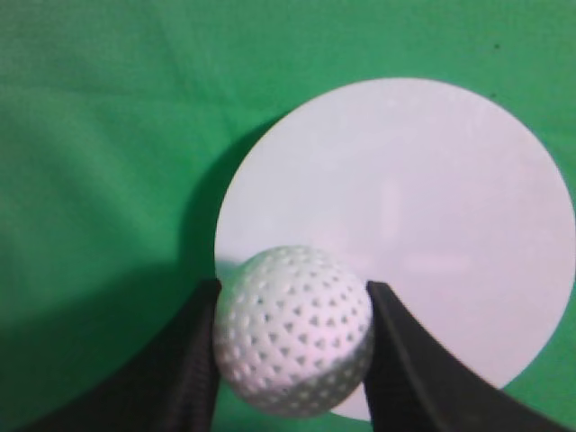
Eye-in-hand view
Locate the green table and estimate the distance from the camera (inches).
(91, 180), 7.6 inches
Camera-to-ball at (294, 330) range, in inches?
Close to 3.6 inches.
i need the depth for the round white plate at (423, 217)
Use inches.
6.1 inches or so.
